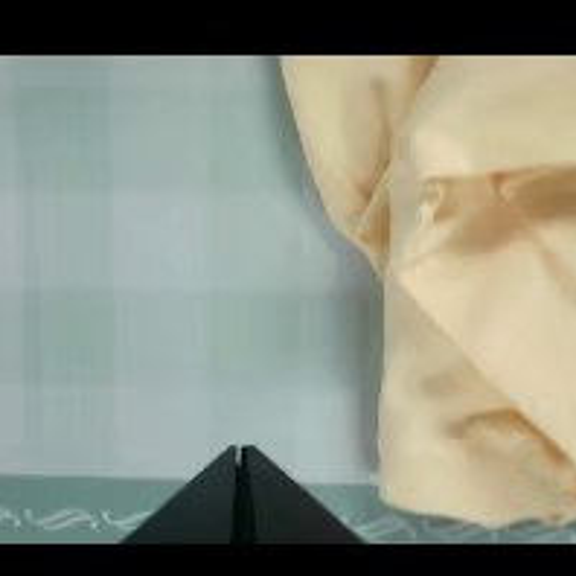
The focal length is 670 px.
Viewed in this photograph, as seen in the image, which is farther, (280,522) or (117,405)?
(117,405)

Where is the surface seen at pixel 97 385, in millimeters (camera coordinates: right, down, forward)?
(-84, 43, 287)

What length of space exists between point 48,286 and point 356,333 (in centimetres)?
13.5

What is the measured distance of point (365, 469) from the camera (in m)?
0.295

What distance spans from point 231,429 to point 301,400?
0.110ft

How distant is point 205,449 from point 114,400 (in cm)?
4.6

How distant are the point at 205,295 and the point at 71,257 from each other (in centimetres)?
6.0

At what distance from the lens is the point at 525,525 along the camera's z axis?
300 mm

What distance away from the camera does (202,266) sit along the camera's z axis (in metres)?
0.285

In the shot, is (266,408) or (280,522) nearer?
(280,522)

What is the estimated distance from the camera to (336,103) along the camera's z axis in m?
0.278

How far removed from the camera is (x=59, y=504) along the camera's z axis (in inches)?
11.37

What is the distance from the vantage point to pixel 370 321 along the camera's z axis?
0.291 metres

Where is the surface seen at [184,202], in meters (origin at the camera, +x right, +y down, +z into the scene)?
(-0.044, -0.036, 0.283)

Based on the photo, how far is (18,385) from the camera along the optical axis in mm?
285

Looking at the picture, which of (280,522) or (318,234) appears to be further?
(318,234)

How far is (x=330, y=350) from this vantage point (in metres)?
0.291

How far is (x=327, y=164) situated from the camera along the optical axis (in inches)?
10.95

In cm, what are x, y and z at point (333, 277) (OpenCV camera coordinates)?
(1.9, -0.4, 28.8)

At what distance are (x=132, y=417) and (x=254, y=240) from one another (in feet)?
0.311

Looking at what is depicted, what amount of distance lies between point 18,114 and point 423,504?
232 mm
